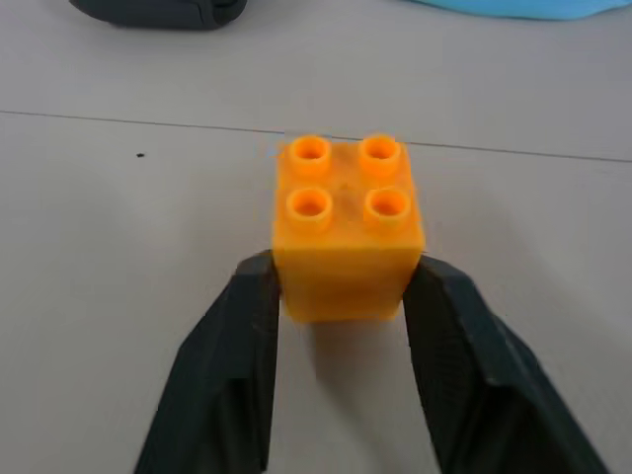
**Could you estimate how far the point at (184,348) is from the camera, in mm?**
68 mm, roughly.

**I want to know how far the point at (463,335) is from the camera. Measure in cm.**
Maybe 6.5 cm.

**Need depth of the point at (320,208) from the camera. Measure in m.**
0.088 m.

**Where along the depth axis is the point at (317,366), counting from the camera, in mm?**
That's 102 mm.

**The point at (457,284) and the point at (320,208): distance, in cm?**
Looks like 3.3 cm.

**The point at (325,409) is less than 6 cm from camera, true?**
No

